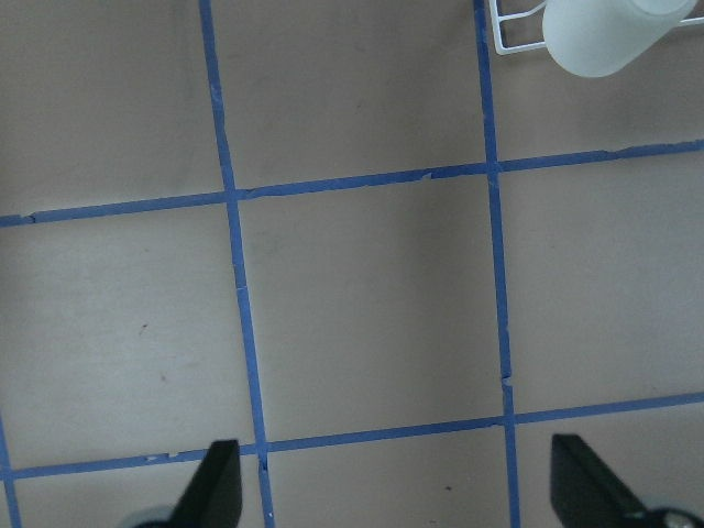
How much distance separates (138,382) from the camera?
48.4cm

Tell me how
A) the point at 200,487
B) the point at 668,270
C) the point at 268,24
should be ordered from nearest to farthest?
the point at 200,487 < the point at 268,24 < the point at 668,270

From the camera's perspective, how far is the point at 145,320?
1.566 feet

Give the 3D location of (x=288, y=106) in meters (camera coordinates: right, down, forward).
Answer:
(-0.058, -0.141, 0.456)

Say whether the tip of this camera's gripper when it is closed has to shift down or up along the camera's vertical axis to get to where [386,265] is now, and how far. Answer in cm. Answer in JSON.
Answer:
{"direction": "up", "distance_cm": 5.6}

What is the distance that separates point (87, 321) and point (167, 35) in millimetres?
269

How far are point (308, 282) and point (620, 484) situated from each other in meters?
0.38

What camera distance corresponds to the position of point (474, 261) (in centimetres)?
47.7

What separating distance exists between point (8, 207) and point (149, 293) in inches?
5.79

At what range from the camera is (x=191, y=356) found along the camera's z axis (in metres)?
0.48

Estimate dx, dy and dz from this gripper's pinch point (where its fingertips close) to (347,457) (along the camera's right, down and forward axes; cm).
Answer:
(-1.9, 13.0, 33.7)

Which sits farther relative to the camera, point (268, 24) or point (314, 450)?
point (314, 450)

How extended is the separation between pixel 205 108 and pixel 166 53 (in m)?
0.06

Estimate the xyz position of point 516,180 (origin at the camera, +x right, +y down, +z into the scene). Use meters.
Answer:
(0.148, -0.076, 0.468)

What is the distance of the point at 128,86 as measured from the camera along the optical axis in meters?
0.45

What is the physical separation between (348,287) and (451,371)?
0.419ft

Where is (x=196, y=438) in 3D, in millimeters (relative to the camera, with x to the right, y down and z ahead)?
(-152, 168, 492)

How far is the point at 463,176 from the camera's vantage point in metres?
0.47

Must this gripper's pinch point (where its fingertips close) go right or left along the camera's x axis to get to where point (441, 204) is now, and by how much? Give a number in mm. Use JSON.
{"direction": "right", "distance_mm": 68}

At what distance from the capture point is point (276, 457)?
496 mm

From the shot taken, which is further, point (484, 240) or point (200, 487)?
point (484, 240)

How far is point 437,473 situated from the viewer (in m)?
0.50

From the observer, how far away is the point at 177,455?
0.49m

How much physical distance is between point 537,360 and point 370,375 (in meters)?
0.16

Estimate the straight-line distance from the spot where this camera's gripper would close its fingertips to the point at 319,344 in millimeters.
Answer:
327

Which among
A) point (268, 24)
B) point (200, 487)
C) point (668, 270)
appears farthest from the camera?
point (668, 270)
